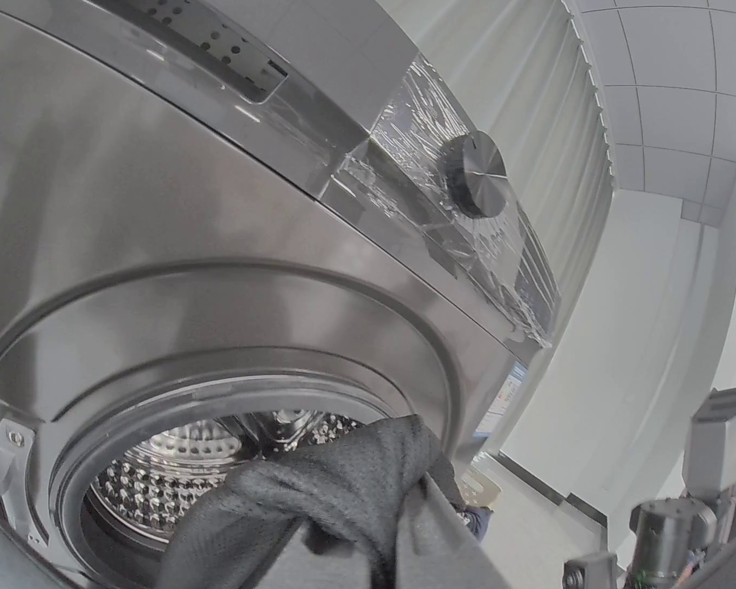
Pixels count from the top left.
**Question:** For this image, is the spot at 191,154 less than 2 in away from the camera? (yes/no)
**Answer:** no

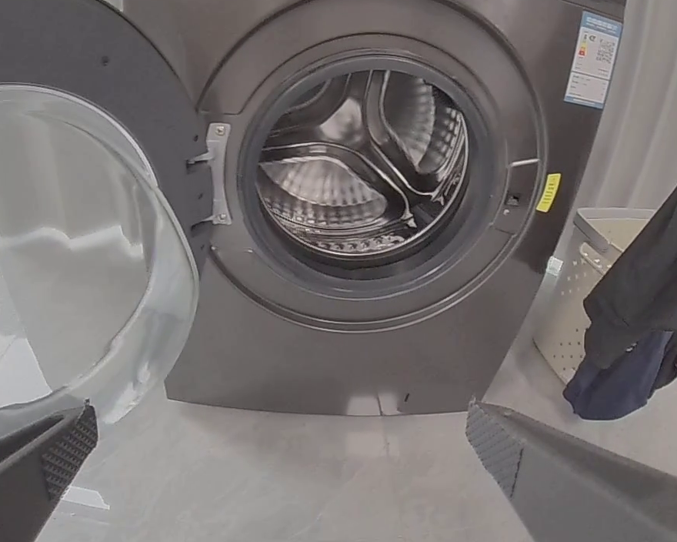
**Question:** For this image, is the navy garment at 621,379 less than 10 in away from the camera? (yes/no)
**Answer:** no

